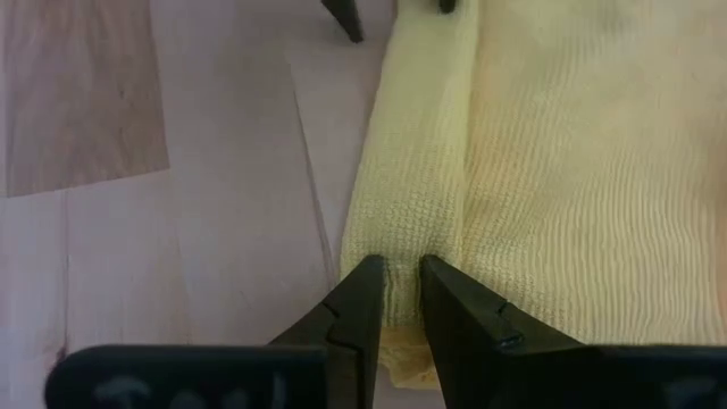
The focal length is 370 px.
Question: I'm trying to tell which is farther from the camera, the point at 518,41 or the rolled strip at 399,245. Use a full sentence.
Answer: In terms of distance to the camera, between the point at 518,41 and the rolled strip at 399,245 the larger belongs to the point at 518,41.

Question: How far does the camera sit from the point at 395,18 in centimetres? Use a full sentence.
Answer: The depth of the point at 395,18 is 12.5 cm.

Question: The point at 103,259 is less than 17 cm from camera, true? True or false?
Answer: True

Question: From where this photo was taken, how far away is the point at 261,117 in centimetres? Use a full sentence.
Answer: The point at 261,117 lies at roughly 11.2 cm from the camera.

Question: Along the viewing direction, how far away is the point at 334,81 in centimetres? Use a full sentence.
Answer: From the viewpoint of this photo, the point at 334,81 is 11.6 cm away.

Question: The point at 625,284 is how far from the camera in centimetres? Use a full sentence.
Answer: Measured from the camera, the point at 625,284 is 10.6 cm away.

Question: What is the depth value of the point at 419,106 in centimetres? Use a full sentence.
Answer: The point at 419,106 lies at roughly 11.1 cm from the camera.

